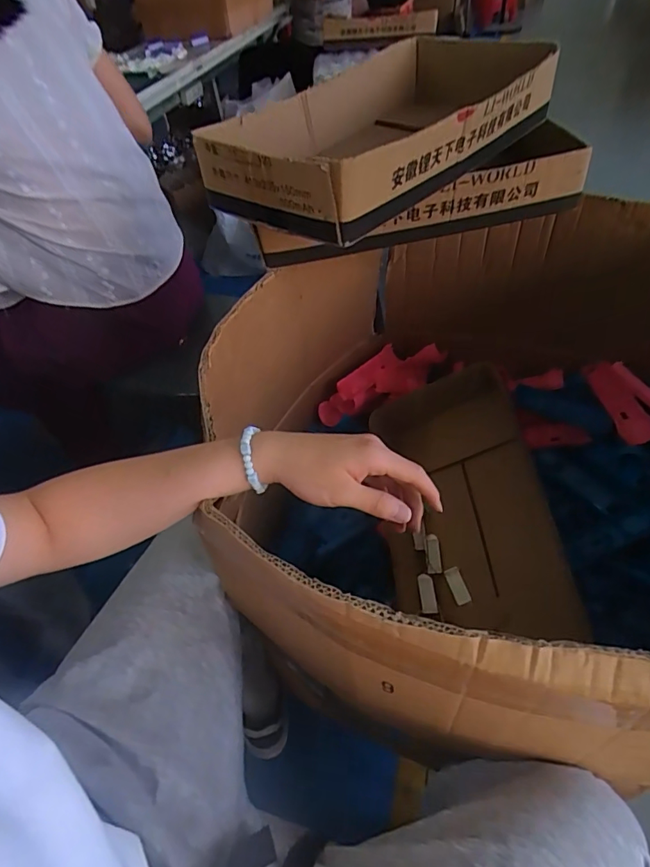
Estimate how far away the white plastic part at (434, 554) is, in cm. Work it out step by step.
Edges: (431, 534), (435, 574)
Actual span: about 6.4 cm
Span in pixels = sqrt((435 - 431)^2 + (574 - 534)^2) = 40 px
Focal length: about 490 px
Distance from the camera = focal length * actual span / span in pixels = 490 * 6.4 / 40 = 78.4 cm
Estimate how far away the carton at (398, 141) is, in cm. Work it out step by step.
Edges: (211, 203), (559, 48)
Actual span: about 44.6 cm
Span in pixels = sqrt((559 - 211)^2 + (203 - 48)^2) = 381 px
Distance from the camera = focal length * actual span / span in pixels = 490 * 44.6 / 381 = 57.4 cm
